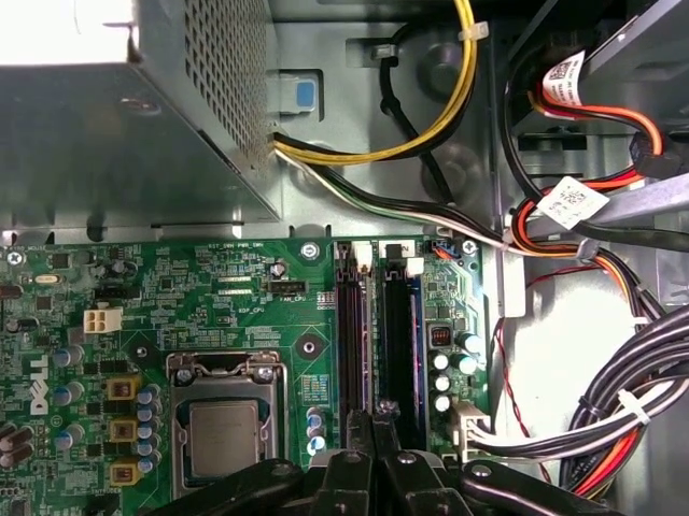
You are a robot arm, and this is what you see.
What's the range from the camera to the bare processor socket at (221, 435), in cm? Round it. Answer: 19 centimeters.
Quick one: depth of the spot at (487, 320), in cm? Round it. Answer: 20 centimeters.
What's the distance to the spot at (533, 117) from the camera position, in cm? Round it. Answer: 18 centimeters.
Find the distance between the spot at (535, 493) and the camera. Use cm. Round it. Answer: 9 centimeters.
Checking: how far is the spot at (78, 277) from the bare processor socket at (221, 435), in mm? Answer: 97 millimeters.
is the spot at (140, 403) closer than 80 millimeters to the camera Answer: No.
